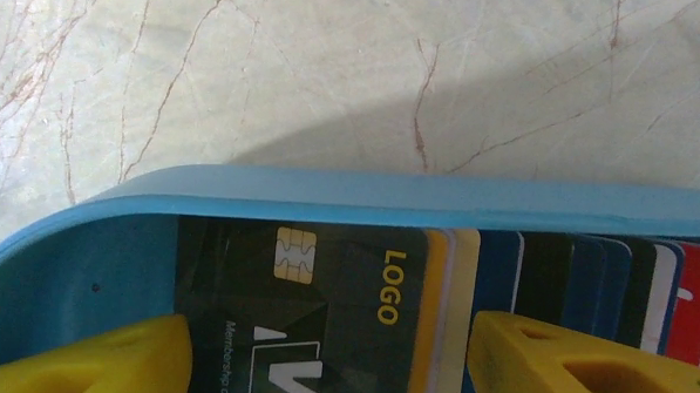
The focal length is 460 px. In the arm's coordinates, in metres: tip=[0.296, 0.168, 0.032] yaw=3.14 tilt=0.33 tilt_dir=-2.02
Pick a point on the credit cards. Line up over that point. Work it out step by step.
Credit cards: pixel (340, 318)
Where the gripper would land: (331, 340)
Error right in the picture ≈ 0.001 m
Error up in the picture ≈ 0.005 m
Picture right, in the arm's axes = (cos(yaw), sin(yaw)) = (cos(3.14), sin(3.14)) = (-1.000, 0.002)
Picture up, in the arm's axes = (-sin(yaw), cos(yaw)) = (-0.002, -1.000)
Move = error right * picture right + error up * picture up = 0.001 * (-1.000, 0.002) + 0.005 * (-0.002, -1.000) = (-0.001, -0.005) m
Goal = tip + move = (0.296, 0.168) + (-0.001, -0.005) = (0.295, 0.163) m
Distance to move = sqrt((-0.001)^2 + (-0.005)^2) = 0.005 m
Lined up before moving (within 0.02 m)? 0.005 < 0.02, so yes
